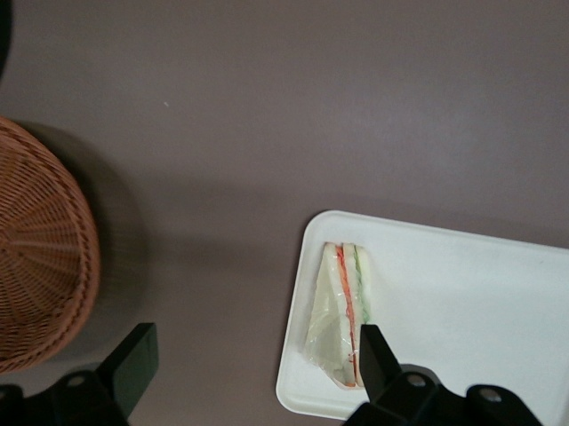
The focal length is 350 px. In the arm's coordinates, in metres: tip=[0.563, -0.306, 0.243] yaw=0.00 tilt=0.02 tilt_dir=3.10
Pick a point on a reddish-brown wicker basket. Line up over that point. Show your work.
Reddish-brown wicker basket: pixel (50, 266)
Spot straight below the gripper: (279, 228)
Offset right in the picture: about -0.268 m
Offset up in the picture: about -0.041 m
Picture right, in the arm's axes = (cos(yaw), sin(yaw)) = (cos(0.00), sin(0.00)) = (1.000, 0.000)
Picture up, in the arm's axes = (-sin(yaw), cos(yaw)) = (0.000, 1.000)
Move = offset right * picture right + offset up * picture up = -0.268 * (1.000, 0.000) + (-0.041) * (0.000, 1.000) = (-0.268, -0.041) m
Target = tip + move = (0.563, -0.306) + (-0.268, -0.041) = (0.295, -0.347) m
Distance to move = sqrt((-0.268)^2 + (-0.041)^2) = 0.271 m
Lined up before moving (within 0.02 m)? 0.271 >= 0.02, so no
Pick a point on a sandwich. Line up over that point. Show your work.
Sandwich: pixel (340, 310)
Spot straight below the gripper: (279, 228)
Offset right in the picture: about 0.067 m
Offset up in the picture: about -0.084 m
Picture right, in the arm's axes = (cos(yaw), sin(yaw)) = (cos(0.00), sin(0.00)) = (1.000, 0.000)
Picture up, in the arm's axes = (-sin(yaw), cos(yaw)) = (0.000, 1.000)
Move = offset right * picture right + offset up * picture up = 0.067 * (1.000, 0.000) + (-0.084) * (0.000, 1.000) = (0.067, -0.084) m
Target = tip + move = (0.563, -0.306) + (0.067, -0.084) = (0.630, -0.390) m
Distance to move = sqrt(0.067^2 + (-0.084)^2) = 0.107 m
Lined up before moving (within 0.02 m)? 0.107 >= 0.02, so no
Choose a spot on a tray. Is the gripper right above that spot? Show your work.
Tray: pixel (471, 306)
Spot straight below the gripper: (279, 228)
Offset right in the picture: about 0.231 m
Offset up in the picture: about -0.100 m
Picture right, in the arm's axes = (cos(yaw), sin(yaw)) = (cos(0.00), sin(0.00)) = (1.000, 0.000)
Picture up, in the arm's axes = (-sin(yaw), cos(yaw)) = (0.000, 1.000)
Move = offset right * picture right + offset up * picture up = 0.231 * (1.000, 0.000) + (-0.100) * (0.000, 1.000) = (0.231, -0.100) m
Target = tip + move = (0.563, -0.306) + (0.231, -0.100) = (0.794, -0.406) m
Distance to move = sqrt(0.231^2 + (-0.100)^2) = 0.252 m
Lined up (within 0.02 m)? 0.252 >= 0.02, so no
